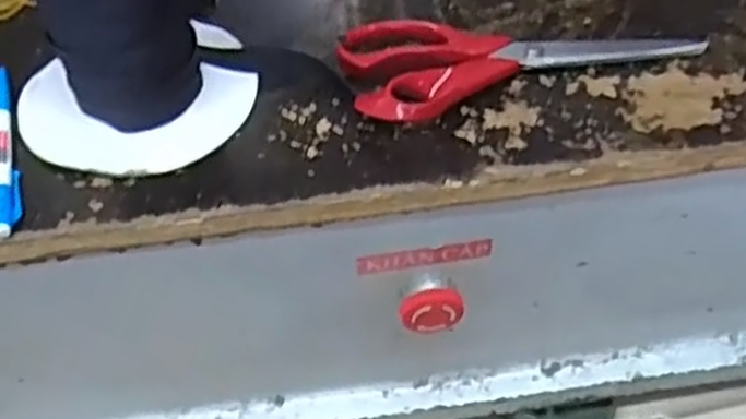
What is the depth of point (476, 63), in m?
0.465
